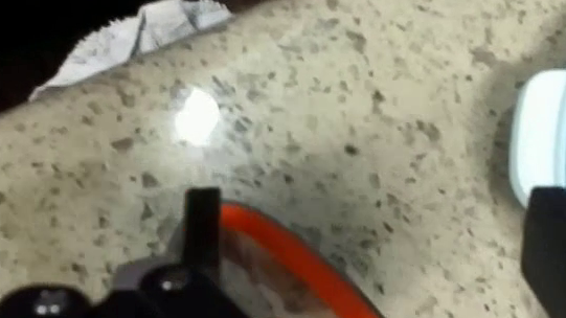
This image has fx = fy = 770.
(1) Need depth of pixel (165, 223) from the camera. In meters, please. Digits only.
Solution: 0.187
(2) Compared with pixel (548, 235), is pixel (419, 285) closer to the camera?
Solution: no
(3) Say the depth of pixel (259, 204). In meters, please. Digits only.
Solution: 0.197
(4) How far away does pixel (372, 218) sit from the point where this was shot (meters)? Digits only.
Solution: 0.205
(5) 0.16m: is pixel (242, 122) farther than that from the camera?
Solution: yes
(6) Need depth of pixel (134, 214) from the camera. In meters, please. Digits only.
Solution: 0.186
